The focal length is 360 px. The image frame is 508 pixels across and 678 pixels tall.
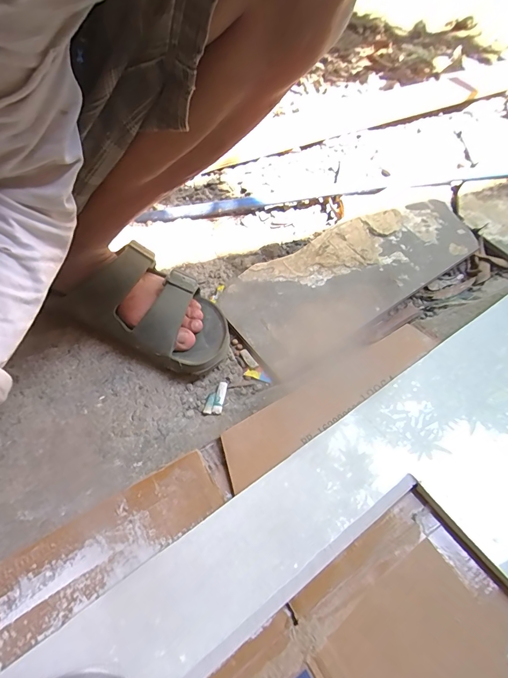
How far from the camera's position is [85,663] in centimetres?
26.1

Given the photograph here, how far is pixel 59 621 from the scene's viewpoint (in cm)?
29.1

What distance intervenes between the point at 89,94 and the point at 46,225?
9.5cm

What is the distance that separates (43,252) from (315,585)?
0.346 metres

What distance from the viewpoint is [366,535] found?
32.7 centimetres

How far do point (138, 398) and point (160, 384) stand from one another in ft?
0.095

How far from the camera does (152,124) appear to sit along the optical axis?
254mm

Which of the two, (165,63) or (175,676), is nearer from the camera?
(165,63)

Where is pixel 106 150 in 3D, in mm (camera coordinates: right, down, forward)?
(-112, -143, 276)

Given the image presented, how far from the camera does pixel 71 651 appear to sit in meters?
0.266

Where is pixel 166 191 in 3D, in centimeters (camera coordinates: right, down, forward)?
(-8.7, -14.5, 36.0)

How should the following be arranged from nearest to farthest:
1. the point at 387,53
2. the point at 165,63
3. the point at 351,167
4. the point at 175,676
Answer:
the point at 165,63 → the point at 175,676 → the point at 351,167 → the point at 387,53

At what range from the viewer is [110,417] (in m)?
0.412

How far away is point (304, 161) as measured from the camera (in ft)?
2.582

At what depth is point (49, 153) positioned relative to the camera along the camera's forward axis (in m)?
0.239

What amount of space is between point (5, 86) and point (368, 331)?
442 mm

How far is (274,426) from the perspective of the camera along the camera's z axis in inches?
15.30

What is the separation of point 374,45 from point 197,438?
142.4 cm

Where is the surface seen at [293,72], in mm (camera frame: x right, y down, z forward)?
(27, -183, 250)

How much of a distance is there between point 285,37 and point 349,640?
429 millimetres

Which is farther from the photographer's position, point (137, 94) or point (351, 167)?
point (351, 167)

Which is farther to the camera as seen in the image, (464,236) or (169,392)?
(464,236)

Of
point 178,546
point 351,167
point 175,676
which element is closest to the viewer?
point 175,676
